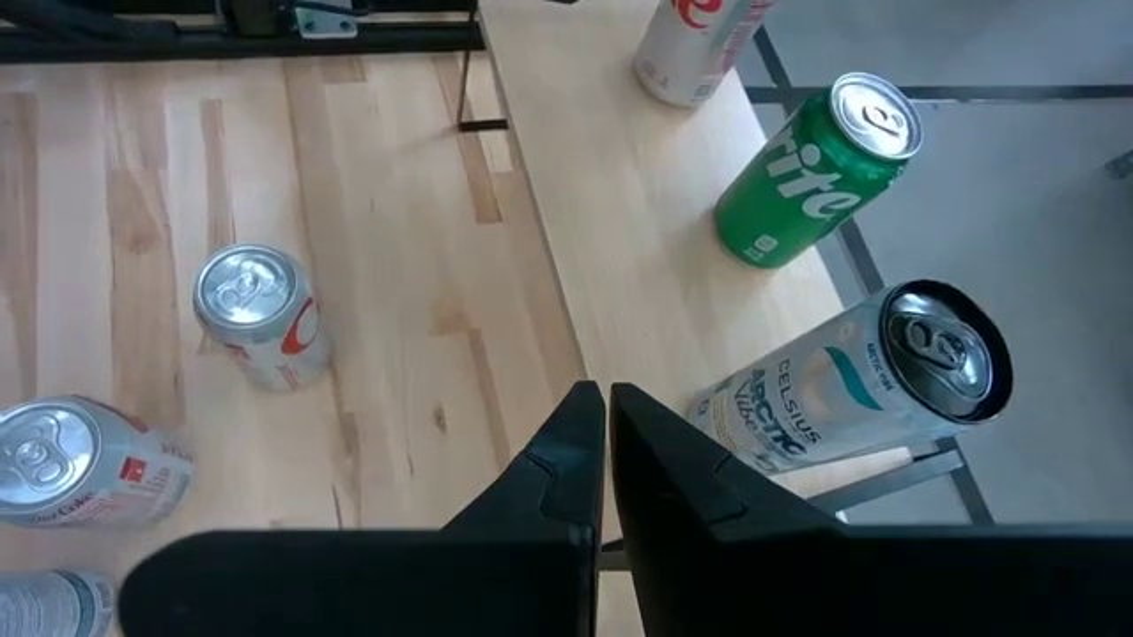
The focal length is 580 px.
A rope from the camera is just long enough to reach the tall silver can near (891,379). Would it reach the silver-and-red can near (254,301) too?
no
If this photo were printed and then turned round through a half circle, which side would the silver-and-red can near (254,301) be on, right or left?
right
Hauling the silver-and-red can near (254,301) over to the tall silver can near (891,379), which side of the silver-and-red can near (254,301) is the trailing side, right or left?
left
If you swept your eyes up from the bottom edge of the picture, which of the green can near (832,160) or the tall silver can near (891,379) would you come to first?
the tall silver can
If the gripper ignored the item closer to the image's top edge, which of the green can near (832,160) or the tall silver can near (891,379) would it pick?
the tall silver can
If the camera pans steadily, which direction, left or right, keeps the green can near (832,160) in view the longest?
right
